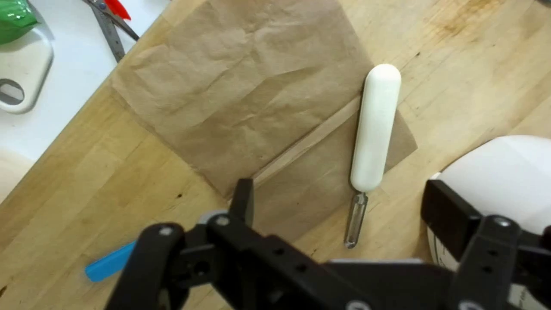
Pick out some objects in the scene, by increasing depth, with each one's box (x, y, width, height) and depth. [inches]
1. brown paper bag: [113, 0, 260, 240]; 9.3 in
2. blue plastic object: [85, 241, 51, 41]; 10.5 in
3. green plastic bag: [0, 0, 38, 44]; 13.5 in
4. white cutting board: [0, 29, 53, 85]; 14.3 in
5. scissors: [84, 0, 55, 63]; 14.4 in

